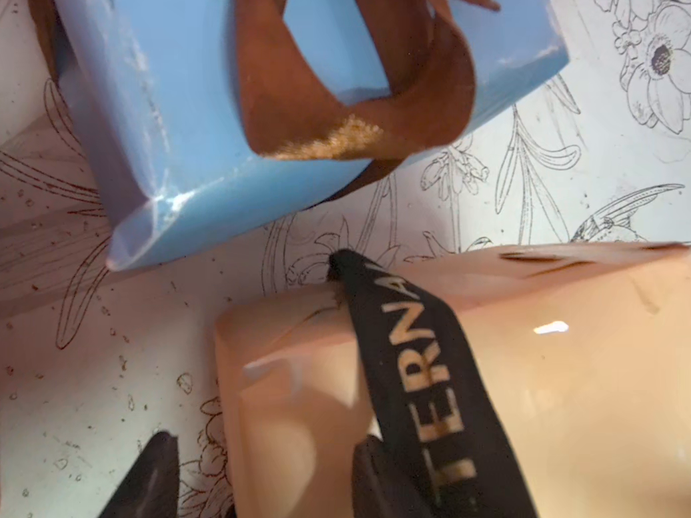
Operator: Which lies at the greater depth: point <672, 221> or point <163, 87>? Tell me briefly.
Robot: Comparing point <672, 221> with point <163, 87>, the object at greater depth is point <672, 221>.
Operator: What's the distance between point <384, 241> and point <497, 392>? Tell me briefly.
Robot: From point <384, 241> to point <497, 392> it is 9.6 centimetres.
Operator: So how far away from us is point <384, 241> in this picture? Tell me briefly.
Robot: Point <384, 241> sits 19.8 centimetres from the camera.
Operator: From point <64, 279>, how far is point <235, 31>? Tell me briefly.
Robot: As the crow flies, point <64, 279> to point <235, 31> is 10.1 centimetres.
